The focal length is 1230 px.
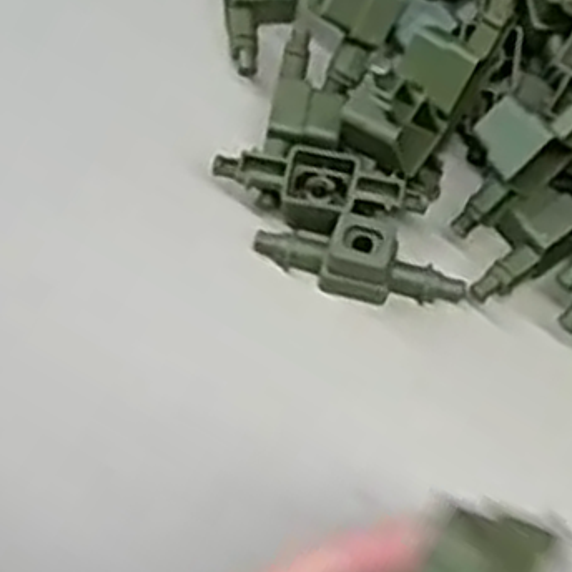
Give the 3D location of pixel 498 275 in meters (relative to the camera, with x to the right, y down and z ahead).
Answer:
(0.068, -0.004, 0.394)

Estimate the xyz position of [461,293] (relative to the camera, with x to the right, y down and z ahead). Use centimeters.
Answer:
(5.7, 0.2, 40.0)

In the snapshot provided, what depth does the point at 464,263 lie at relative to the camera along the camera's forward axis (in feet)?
1.344

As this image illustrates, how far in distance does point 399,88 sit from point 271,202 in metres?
0.061

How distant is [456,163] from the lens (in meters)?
0.418

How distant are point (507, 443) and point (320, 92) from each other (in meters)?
0.132

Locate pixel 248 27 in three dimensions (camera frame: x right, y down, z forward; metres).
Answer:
(-0.013, -0.091, 0.429)

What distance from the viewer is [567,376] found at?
1.290ft

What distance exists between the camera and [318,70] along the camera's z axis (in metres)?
0.424

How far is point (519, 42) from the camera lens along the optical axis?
0.407 metres

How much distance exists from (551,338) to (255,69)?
13.6cm

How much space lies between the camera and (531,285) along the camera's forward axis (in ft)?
1.334

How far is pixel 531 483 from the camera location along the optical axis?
0.388m

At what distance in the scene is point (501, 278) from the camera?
39.4cm

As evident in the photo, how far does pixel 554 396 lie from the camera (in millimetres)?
392
